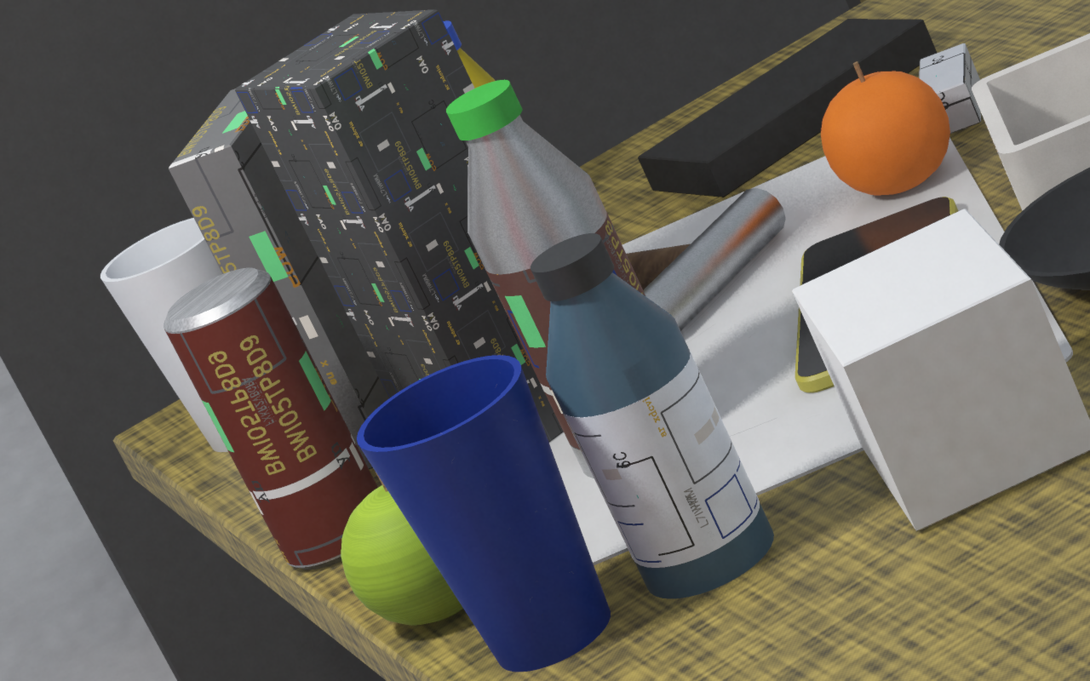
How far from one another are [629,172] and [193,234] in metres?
0.26

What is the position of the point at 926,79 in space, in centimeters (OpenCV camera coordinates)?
(19.4, -13.3, 162.6)

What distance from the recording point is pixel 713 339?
1498mm

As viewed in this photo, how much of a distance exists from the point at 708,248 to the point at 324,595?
0.861 ft

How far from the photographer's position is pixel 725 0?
2.05 m

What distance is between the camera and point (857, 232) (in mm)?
1517

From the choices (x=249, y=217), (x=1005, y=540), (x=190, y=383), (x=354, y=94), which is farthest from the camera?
(x=190, y=383)

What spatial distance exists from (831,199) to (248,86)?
12.64 inches

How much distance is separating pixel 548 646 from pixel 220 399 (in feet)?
0.79

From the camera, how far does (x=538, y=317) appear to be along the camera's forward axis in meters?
1.37

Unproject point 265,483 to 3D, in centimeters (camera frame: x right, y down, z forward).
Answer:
(-12.6, 6.4, 143.7)

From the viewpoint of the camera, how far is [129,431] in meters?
1.75

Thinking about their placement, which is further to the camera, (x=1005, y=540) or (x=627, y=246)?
(x=627, y=246)

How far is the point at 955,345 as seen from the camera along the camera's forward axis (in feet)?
3.95

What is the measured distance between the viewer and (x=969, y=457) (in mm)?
1218

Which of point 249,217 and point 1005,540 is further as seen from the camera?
point 249,217

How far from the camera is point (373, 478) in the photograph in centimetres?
146.6
